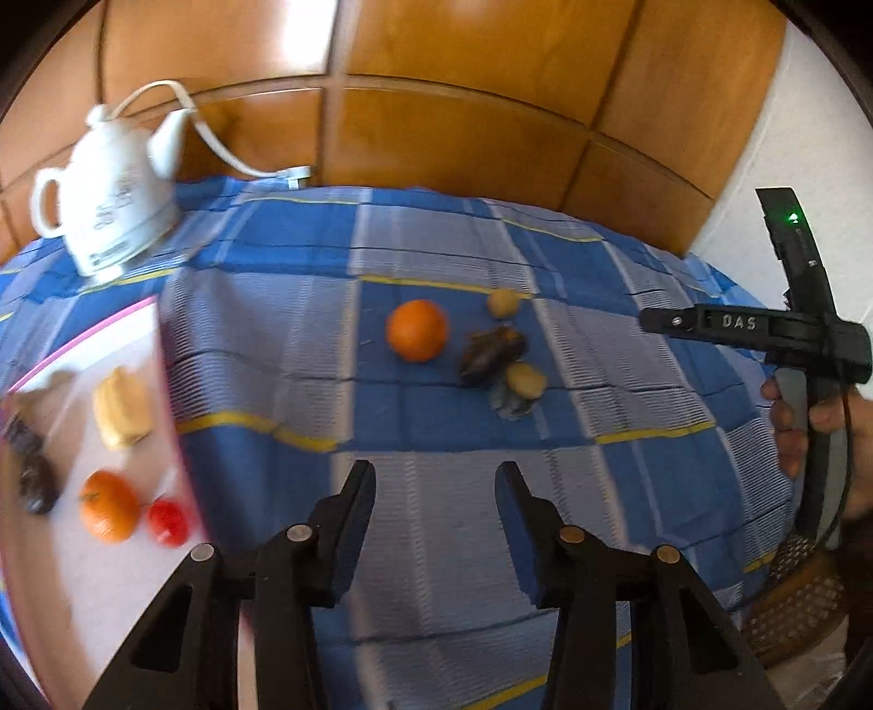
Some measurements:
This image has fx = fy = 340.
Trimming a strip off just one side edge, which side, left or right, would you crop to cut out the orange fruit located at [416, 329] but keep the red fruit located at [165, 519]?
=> right
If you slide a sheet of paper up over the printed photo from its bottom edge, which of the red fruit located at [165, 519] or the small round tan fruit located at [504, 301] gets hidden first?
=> the red fruit
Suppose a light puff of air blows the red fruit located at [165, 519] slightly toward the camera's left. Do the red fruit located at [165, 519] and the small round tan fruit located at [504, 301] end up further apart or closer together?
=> further apart
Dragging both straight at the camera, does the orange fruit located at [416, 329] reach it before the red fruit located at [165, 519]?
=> no
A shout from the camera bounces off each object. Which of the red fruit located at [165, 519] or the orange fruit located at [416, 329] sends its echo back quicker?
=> the red fruit
